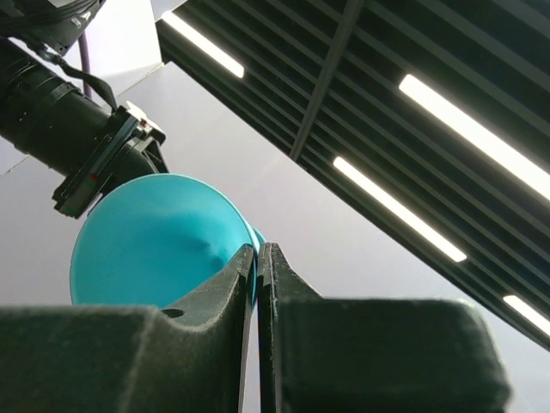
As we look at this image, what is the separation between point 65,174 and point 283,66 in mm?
2226

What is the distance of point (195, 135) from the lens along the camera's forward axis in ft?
2.62

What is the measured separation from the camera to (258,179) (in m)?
0.79

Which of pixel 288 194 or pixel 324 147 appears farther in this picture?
pixel 324 147

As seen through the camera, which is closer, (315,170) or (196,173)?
(196,173)

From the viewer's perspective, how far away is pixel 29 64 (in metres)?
0.22

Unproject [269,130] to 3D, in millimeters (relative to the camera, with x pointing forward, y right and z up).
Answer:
(2753, -51, 645)

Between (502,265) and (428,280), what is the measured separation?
176.5 cm

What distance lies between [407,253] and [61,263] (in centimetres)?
73.2

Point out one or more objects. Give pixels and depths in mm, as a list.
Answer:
- bowl (155, 242): 167 mm

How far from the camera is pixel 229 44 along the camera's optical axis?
2.40 metres

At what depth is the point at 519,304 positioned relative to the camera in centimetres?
232.2

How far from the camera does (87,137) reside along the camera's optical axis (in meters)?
0.22

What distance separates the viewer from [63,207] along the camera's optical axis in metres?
0.22

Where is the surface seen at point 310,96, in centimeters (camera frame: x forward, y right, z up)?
(217.2, 22.5, 72.5)

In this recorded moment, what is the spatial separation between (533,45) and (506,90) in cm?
18.1

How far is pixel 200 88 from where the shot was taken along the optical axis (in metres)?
0.85
